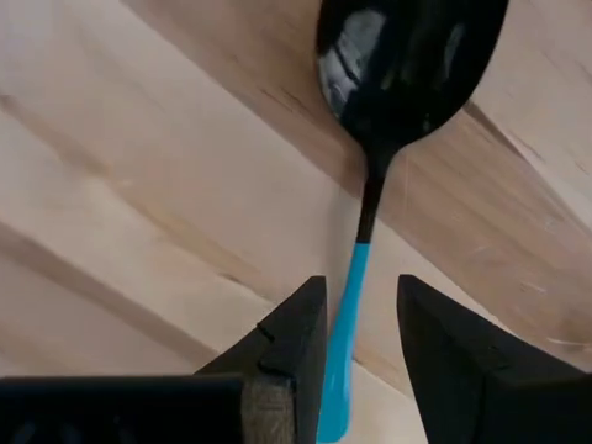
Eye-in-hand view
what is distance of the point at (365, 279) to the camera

5.9 inches

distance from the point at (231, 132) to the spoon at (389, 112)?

1.9 inches

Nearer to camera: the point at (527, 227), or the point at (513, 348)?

The point at (513, 348)

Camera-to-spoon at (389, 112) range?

4.4 inches

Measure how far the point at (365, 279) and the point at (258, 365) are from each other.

3.8 inches

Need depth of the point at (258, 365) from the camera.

2.4 inches

